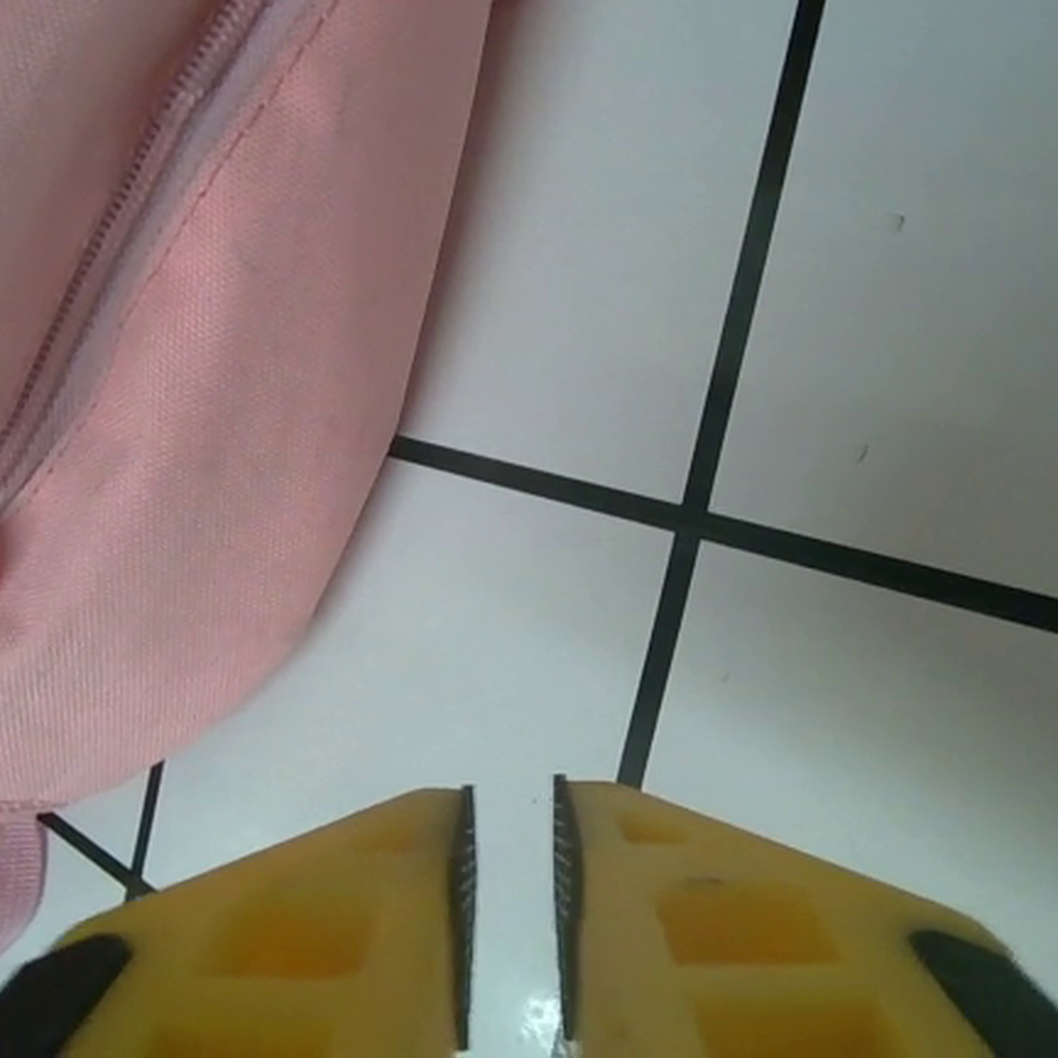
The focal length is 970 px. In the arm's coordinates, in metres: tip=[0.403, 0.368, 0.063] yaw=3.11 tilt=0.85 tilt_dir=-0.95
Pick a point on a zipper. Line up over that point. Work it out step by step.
Zipper: at (126, 204)
Going straight down, the gripper lands at: (708, 781)
Gap right in the image ≈ -0.055 m
Gap up in the image ≈ 0.078 m
Image right, in the arm's axes = (cos(yaw), sin(yaw)) = (cos(3.11), sin(3.11)) = (-1.000, 0.032)
Image up, in the arm's axes = (-sin(yaw), cos(yaw)) = (-0.032, -1.000)
Move = gap right × image right + gap up × image up = -0.055 × (-1.000, 0.032) + 0.078 × (-0.032, -1.000) = (0.053, -0.080) m
New position = tip + move = (0.403, 0.368) + (0.053, -0.080) = (0.456, 0.288) m
Length of the move = √(0.053² + (-0.080)²) = 0.096 m
Lined up before the move (within 0.02 m)? 0.096 ≥ 0.02, so no
